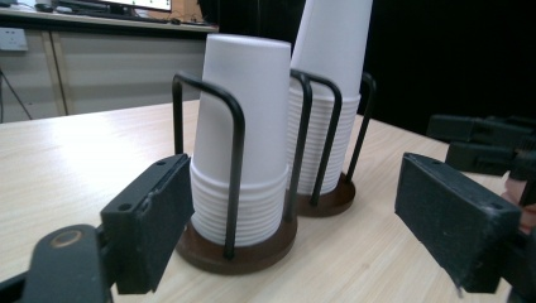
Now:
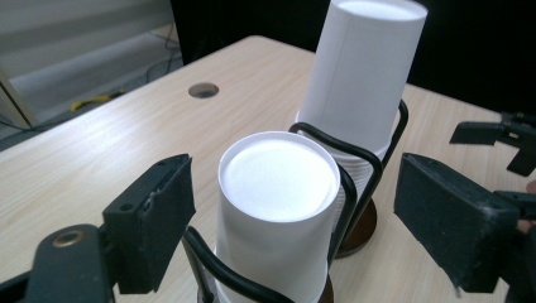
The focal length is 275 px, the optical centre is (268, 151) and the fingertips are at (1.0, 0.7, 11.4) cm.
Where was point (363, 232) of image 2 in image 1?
[339, 201]
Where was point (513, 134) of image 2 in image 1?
[483, 128]
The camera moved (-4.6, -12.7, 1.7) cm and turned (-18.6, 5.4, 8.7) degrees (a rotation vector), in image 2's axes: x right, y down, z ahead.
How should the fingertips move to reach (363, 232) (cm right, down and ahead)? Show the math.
Same point in image 1: (339, 201)
Lens distortion: small
Without the rotation = (339, 201) rotated by (18.6, -5.4, -8.7) degrees = (312, 102)
Disparity in y = 102 - 232 = -130 px
Pixels from centre = 102 - 151 = -49 px
Depth = (focal length * move down - pixels from centre * move ahead) / disparity = (275 * (-12.7) - (-49) * 1.7) / (-130) = (-3492.5 - (-83.3)) / (-130) = -3409.2 / (-130) = 26.2 cm
Right of the camera = (x - centre x) * depth / focal length = (363 - 268) * 26.2 / 275 = 9.1 cm
Down from the camera = (y - centre y) * depth / focal length = (232 - 151) * 26.2 / 275 = 7.7 cm
From the fingertips = (right, down, depth) - fingertips = (9.1, 7.7, 26.2) - (1.0, 0.7, 11.4) = (8.1, 7.0, 14.8) cm
Would closing now pinch that exact spot? no
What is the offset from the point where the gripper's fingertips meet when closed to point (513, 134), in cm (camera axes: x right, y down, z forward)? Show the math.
Same point in image 1: (483, 128)
Lens distortion: small
Without the rotation = (483, 128) rotated by (18.6, -5.4, -8.7) degrees = (450, 5)
Disparity in y = 5 - 134 = -129 px
Pixels from centre = 5 - 151 = -146 px
Depth = (focal length * move down - pixels from centre * move ahead) / disparity = (275 * (-12.7) - (-146) * 1.7) / (-129) = (-3492.5 - (-248.2)) / (-129) = -3244.3 / (-129) = 25.1 cm
Right of the camera: about 22.6 cm
Down from the camera: about -1.6 cm
From the fingertips = (right, down, depth) - fingertips = (22.6, -1.6, 25.1) - (1.0, 0.7, 11.4) = (21.6, -2.3, 13.7) cm
Would closing now pinch that exact spot? no
